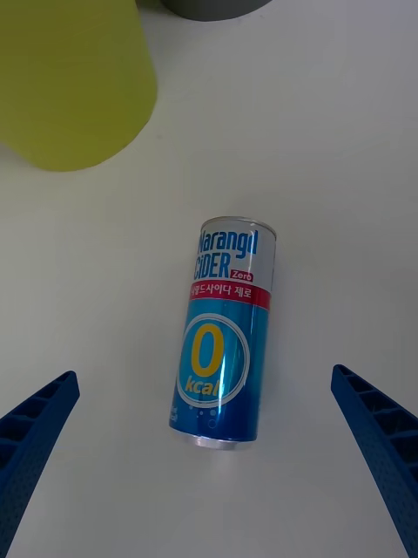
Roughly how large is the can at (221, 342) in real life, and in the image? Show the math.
Physical size ≈ 13.3 cm
Opposite edges: (211, 448), (234, 217)
Size in the image = sqrt((234 - 211)^2 + (448 - 217)^2) = 232 px
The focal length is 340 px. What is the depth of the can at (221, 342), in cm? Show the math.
Distance from the camera = focal length * physical size / size in the image = 340 * 13.3 / 232 = 19.5 cm
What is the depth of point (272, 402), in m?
0.224
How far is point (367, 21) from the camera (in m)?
0.302
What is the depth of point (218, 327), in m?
0.196
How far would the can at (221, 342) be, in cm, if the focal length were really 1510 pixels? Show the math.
Distance from the camera = focal length * physical size / size in the image = 1510 * 13.3 / 232 = 86.6 cm
